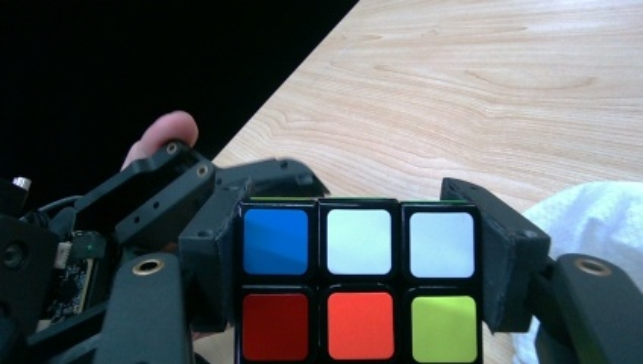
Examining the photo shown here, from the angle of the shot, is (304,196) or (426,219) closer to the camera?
(426,219)

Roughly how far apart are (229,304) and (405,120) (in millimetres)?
267

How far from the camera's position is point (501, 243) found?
0.071m

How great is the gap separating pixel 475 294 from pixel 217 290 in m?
0.061

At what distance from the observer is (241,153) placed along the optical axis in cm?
44.3

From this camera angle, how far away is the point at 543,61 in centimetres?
26.0

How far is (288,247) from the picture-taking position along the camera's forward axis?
0.079 meters

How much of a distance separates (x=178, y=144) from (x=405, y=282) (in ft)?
0.363

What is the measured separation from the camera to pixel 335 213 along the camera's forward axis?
0.081 m

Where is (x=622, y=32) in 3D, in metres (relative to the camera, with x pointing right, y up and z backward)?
(0.218, 0.108, -0.237)

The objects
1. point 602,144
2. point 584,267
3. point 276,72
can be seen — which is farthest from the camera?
point 276,72

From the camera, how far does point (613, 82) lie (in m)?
0.218

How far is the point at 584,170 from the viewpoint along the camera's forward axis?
0.639 ft

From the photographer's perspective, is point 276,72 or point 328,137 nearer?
point 328,137

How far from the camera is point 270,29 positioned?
0.993m

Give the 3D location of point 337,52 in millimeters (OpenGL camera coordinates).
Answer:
(24, 184, -468)

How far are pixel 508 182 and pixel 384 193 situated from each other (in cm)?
8.9
